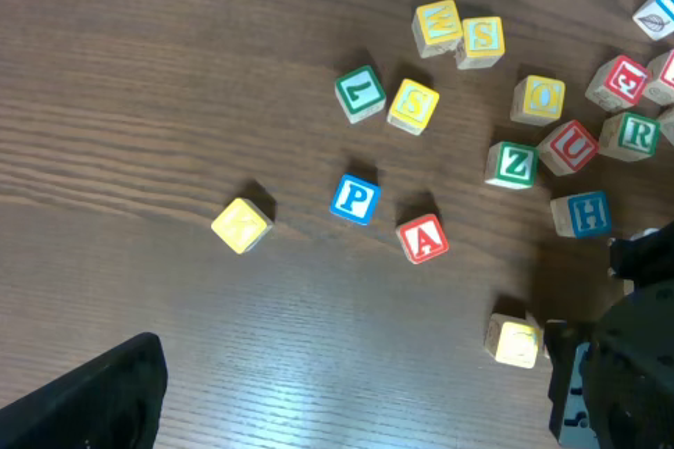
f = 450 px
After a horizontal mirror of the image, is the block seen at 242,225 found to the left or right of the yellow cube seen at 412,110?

Right.

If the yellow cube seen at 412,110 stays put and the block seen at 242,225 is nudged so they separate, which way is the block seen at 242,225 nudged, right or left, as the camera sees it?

Left.

